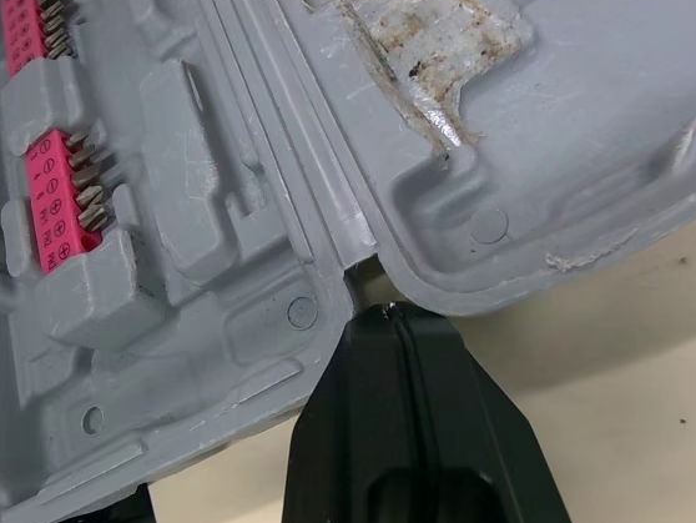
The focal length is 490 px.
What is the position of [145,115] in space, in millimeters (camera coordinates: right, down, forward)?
(-55, -40, 132)

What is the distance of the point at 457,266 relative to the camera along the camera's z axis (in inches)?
4.06

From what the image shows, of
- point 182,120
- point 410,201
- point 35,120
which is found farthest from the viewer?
point 35,120

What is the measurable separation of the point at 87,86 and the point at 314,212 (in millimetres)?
117

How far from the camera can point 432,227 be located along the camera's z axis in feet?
0.354

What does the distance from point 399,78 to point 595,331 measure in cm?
7.4

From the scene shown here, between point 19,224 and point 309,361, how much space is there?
11.2cm

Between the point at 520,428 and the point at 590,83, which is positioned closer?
the point at 520,428

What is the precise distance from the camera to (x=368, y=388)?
6.8cm

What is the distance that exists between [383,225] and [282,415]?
0.147 feet

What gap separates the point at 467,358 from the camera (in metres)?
0.075

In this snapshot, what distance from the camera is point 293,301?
119 mm

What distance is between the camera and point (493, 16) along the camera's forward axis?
110mm

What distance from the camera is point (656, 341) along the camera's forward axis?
0.109 m

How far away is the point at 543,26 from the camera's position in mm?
111

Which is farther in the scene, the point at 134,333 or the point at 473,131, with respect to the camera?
the point at 134,333

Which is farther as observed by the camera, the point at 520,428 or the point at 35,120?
the point at 35,120

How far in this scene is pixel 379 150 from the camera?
10.0cm

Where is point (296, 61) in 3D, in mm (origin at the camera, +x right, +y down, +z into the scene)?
(-12, -46, 113)

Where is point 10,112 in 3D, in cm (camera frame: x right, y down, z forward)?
(-11.7, -5.1, 16.7)

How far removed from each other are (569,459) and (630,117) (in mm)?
75

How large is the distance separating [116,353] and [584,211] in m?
0.126

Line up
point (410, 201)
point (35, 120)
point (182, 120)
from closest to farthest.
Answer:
point (410, 201), point (182, 120), point (35, 120)
